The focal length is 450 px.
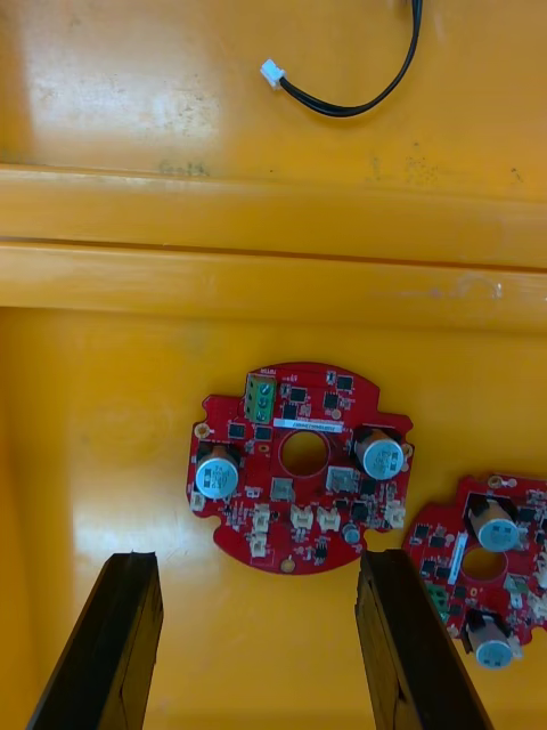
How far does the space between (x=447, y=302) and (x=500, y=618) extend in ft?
0.600

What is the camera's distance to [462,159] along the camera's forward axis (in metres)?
0.160

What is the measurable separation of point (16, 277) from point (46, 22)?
0.099m

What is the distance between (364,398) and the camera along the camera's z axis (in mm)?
182

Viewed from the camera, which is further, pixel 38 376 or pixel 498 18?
pixel 38 376

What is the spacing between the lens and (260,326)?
176 millimetres

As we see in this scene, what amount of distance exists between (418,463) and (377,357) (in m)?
0.054

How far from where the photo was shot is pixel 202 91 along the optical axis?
15.1 cm

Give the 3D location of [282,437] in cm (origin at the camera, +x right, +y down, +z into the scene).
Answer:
(0.8, 3.4, 18.2)

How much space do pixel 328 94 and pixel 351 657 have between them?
0.855ft

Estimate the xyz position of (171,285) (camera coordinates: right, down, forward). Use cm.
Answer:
(-2.1, -1.6, 10.4)

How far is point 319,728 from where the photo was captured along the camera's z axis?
246 mm

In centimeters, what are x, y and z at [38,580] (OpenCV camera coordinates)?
(-10.6, 10.7, 21.0)

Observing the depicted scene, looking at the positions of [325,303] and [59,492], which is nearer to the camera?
[325,303]

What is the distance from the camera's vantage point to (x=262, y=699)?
23.8 cm

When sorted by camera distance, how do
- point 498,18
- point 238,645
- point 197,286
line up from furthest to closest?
point 238,645, point 498,18, point 197,286

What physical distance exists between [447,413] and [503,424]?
26 millimetres

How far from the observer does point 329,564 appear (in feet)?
0.628

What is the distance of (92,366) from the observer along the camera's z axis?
0.178 metres

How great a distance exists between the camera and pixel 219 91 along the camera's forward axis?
0.494ft

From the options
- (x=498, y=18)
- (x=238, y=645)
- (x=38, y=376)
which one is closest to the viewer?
(x=498, y=18)

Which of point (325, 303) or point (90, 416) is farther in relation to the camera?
point (90, 416)
